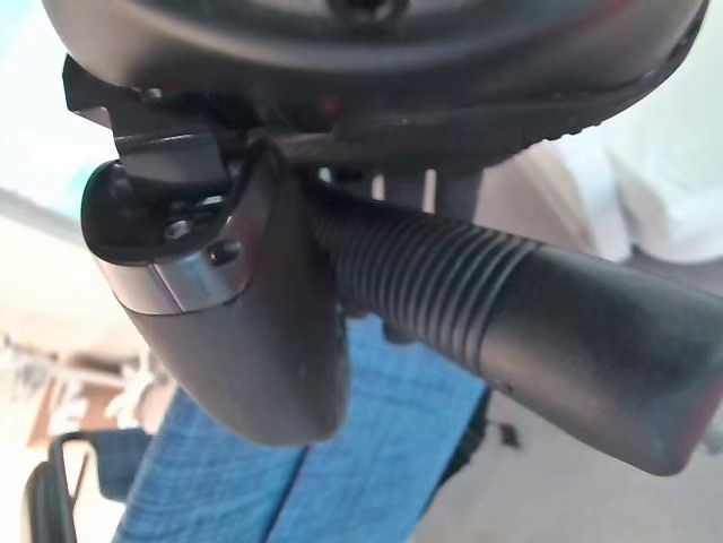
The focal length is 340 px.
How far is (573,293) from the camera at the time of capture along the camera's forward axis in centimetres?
6.3

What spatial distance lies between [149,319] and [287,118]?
54mm

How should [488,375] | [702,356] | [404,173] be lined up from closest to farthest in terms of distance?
[702,356] < [488,375] < [404,173]

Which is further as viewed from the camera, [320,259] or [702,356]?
[320,259]

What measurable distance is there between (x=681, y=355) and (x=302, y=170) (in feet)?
0.275

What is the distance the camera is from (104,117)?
0.062 metres

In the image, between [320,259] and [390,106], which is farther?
[320,259]

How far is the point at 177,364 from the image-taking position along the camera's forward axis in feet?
0.284

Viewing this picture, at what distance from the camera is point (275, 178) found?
76 millimetres

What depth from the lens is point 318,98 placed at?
0.204ft

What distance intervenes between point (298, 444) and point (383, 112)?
0.321ft

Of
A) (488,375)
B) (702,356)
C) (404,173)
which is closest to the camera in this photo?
(702,356)

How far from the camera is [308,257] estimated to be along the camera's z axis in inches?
3.53

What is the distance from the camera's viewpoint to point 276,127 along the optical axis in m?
0.071

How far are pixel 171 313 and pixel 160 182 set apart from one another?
2.8 centimetres

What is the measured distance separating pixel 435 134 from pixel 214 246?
4.9 centimetres

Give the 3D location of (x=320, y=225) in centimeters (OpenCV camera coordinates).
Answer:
(-1.2, -1.7, 9.9)

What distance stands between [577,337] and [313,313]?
0.061 metres

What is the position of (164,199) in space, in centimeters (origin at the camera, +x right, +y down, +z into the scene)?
(-4.1, -1.7, 7.1)

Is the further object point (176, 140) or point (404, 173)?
point (404, 173)

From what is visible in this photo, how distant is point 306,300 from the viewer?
9.0cm

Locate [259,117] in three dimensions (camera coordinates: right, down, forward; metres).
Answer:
(-0.020, -0.033, 0.068)

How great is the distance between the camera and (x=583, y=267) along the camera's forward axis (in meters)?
0.067
